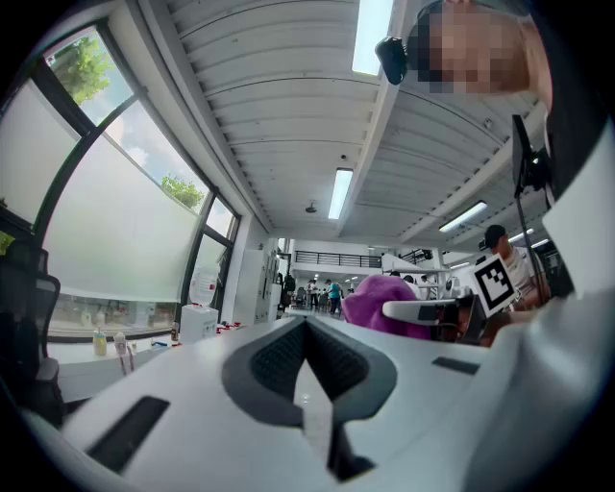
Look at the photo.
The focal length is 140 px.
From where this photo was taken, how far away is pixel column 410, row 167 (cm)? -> 168
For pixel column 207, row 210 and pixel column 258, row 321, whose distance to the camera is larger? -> pixel column 258, row 321
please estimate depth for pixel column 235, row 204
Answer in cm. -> 251
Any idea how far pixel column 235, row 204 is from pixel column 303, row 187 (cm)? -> 128
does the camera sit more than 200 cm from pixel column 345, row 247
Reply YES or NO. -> YES
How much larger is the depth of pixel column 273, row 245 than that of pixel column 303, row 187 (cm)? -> 209
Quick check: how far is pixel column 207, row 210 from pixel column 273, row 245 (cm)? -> 271
